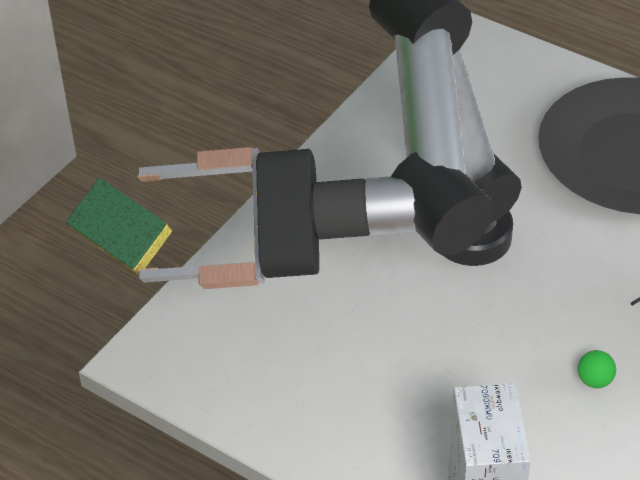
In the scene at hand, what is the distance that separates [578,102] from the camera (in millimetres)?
2070

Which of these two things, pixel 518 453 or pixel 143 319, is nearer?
pixel 518 453

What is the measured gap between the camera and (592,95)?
2.08 metres

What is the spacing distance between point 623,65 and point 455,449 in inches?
72.25

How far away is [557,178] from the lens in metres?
1.97

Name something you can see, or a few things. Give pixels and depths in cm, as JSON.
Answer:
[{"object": "ball", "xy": [596, 369], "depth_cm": 173.1}]

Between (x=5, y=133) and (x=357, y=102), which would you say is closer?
(x=357, y=102)

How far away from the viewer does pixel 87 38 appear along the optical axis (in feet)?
10.96

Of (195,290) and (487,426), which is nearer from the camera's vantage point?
(487,426)

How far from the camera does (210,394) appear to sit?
1.77 meters

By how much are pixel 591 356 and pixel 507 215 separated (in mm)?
238

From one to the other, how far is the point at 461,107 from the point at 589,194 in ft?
1.05

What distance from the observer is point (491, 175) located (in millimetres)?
1802

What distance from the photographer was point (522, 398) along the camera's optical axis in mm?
1753

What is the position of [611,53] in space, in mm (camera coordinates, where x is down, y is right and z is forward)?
(-389, 607, 3269)

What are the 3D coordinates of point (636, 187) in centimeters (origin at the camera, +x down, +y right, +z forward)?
(-6.6, 39.8, 197.3)

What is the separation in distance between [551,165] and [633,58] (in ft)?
4.44

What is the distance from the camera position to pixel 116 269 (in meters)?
2.88
